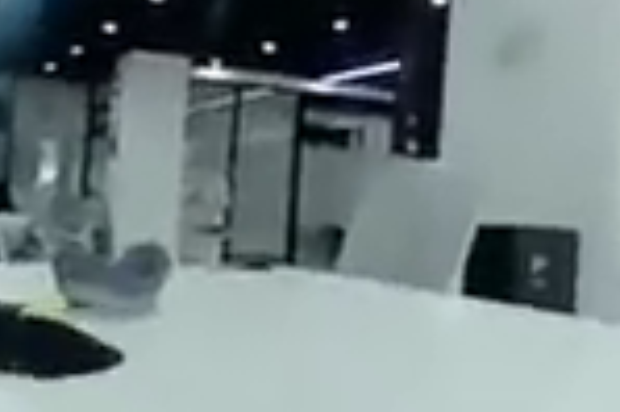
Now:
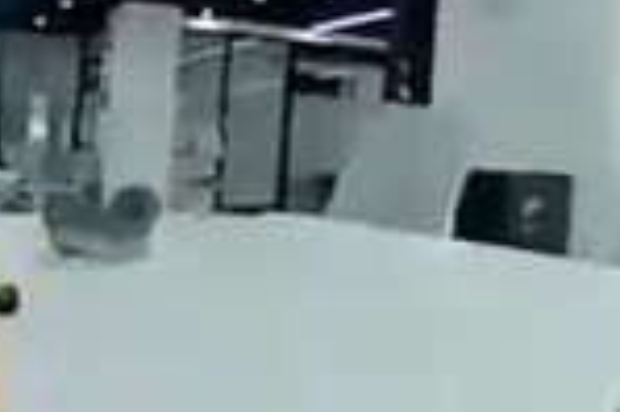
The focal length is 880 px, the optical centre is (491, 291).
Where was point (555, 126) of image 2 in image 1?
[563, 180]
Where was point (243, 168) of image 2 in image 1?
[251, 218]
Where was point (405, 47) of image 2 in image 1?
[413, 99]
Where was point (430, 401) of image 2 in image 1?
out of view
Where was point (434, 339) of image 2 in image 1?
[446, 403]
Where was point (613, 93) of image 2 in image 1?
out of view
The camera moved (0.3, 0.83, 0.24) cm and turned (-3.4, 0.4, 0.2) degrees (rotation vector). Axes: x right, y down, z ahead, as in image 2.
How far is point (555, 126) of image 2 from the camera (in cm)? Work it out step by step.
In image 1: (563, 180)
Lens distortion: small
With the camera's turn undone = (563, 180) rotated by (3.4, -0.4, -0.2) degrees = (557, 126)
Disparity in x = 557 - 555 = 2 px, too small to triangulate
Estimated depth ≈ 285.1 cm
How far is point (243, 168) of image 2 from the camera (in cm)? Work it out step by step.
In image 1: (251, 218)
Lens distortion: too large to triangulate
Estimated depth ≈ 468.9 cm
